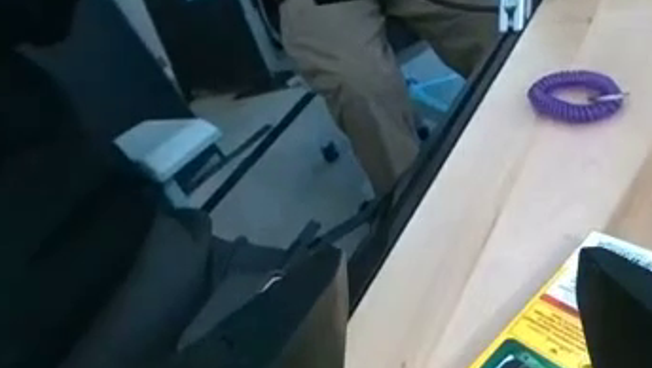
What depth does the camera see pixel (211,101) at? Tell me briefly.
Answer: Somewhere near 2.847 m.
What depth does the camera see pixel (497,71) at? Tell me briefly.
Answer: Somewhere near 0.424 m.
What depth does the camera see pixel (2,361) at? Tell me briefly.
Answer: Somewhere near 0.498 m.
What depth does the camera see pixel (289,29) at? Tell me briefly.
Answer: Somewhere near 1.209 m.
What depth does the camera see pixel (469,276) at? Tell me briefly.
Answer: Somewhere near 0.288 m.
